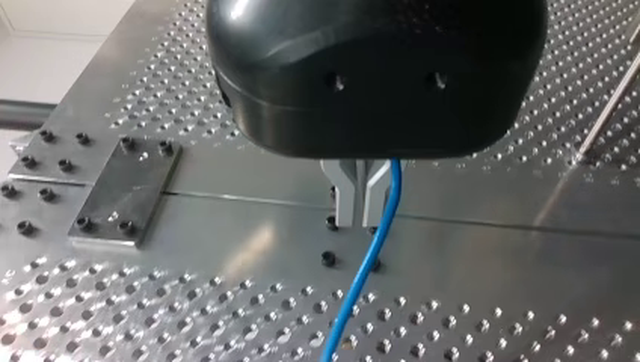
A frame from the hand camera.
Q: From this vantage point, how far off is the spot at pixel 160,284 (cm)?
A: 29.7
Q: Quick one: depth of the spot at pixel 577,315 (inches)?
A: 11.4
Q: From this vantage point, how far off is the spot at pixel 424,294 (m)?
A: 0.296
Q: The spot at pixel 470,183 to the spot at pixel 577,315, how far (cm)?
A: 11.9
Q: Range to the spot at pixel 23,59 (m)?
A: 1.596
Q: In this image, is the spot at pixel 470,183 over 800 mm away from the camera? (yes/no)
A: no
